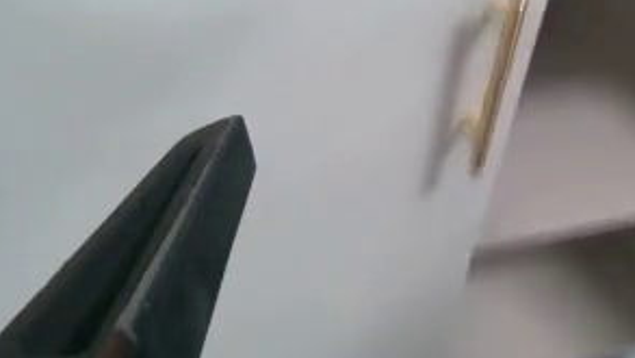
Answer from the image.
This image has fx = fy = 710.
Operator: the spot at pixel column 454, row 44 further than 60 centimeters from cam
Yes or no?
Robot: no
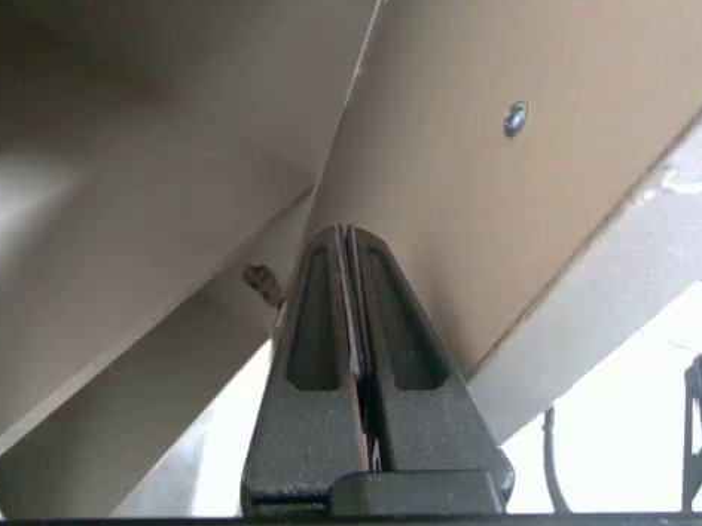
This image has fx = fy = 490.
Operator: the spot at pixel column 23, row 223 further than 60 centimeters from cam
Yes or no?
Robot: no
